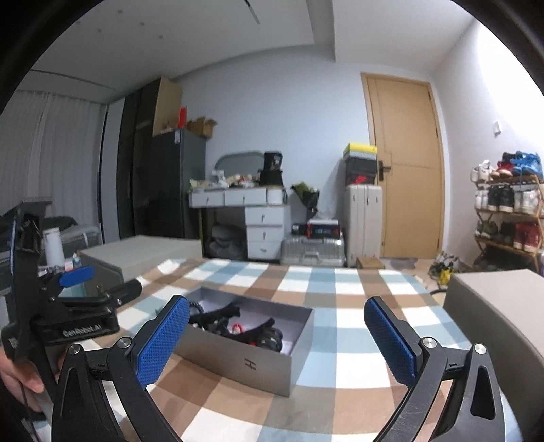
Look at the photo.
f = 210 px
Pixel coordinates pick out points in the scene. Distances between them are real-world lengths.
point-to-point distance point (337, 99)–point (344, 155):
0.7 m
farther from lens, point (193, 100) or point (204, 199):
Point (193, 100)
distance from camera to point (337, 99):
1.9 m
